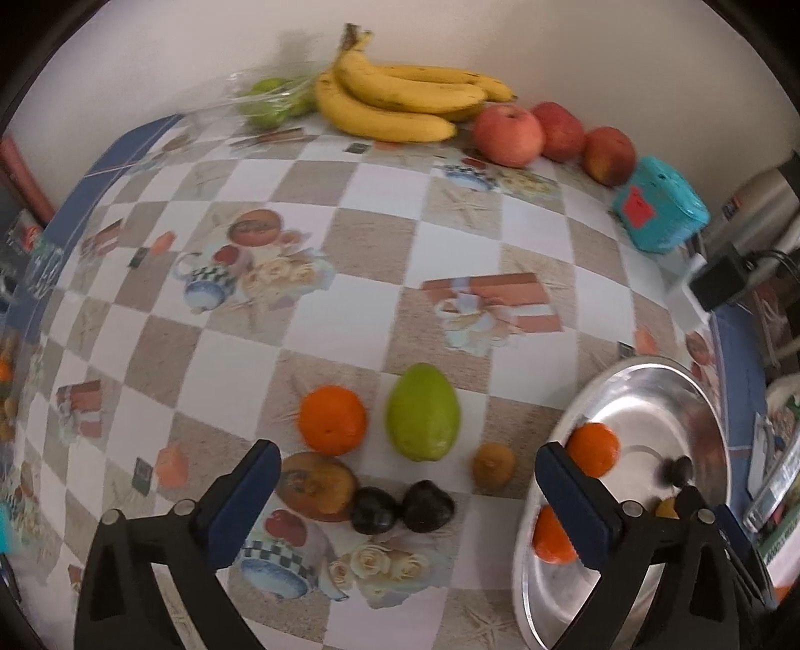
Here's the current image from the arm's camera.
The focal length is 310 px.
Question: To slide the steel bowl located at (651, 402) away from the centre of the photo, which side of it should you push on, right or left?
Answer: Left.

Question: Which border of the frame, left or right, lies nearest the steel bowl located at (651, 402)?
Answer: Right.

